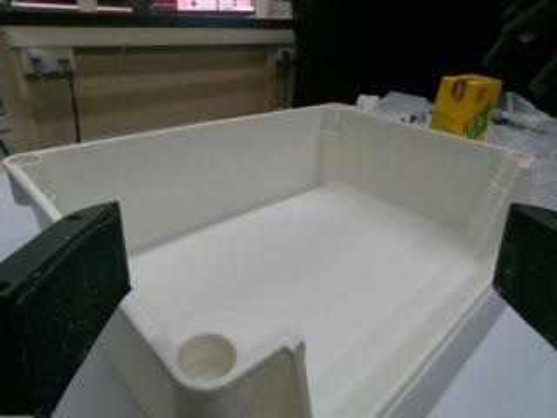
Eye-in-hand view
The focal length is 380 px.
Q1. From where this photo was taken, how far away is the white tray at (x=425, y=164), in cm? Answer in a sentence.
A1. The white tray at (x=425, y=164) lies at roughly 33.0 cm from the camera.

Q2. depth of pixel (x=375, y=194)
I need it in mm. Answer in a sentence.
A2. Pixel (x=375, y=194) appears at a camera distance of 373 mm.

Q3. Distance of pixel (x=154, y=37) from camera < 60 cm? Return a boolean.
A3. false

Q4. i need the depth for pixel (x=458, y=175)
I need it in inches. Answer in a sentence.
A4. Pixel (x=458, y=175) is at a depth of 12.3 in.

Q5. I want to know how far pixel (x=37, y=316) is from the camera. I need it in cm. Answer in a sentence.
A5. The camera is separated from pixel (x=37, y=316) by 6.0 cm.

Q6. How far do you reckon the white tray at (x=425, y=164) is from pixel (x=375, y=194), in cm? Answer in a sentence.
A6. The real-world distance between the white tray at (x=425, y=164) and pixel (x=375, y=194) is approximately 6.0 cm.

